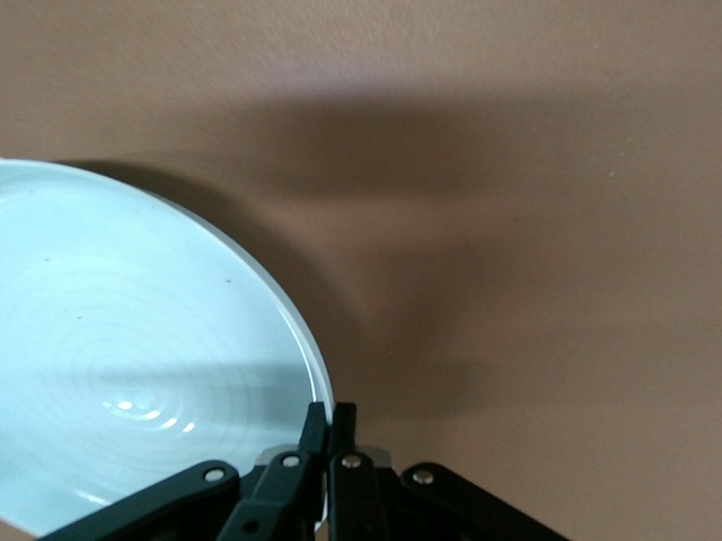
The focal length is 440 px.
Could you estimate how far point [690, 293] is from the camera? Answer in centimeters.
Approximately 15.3 cm.
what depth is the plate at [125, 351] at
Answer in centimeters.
Approximately 17.3 cm.
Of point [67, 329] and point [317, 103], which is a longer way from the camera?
Point [67, 329].
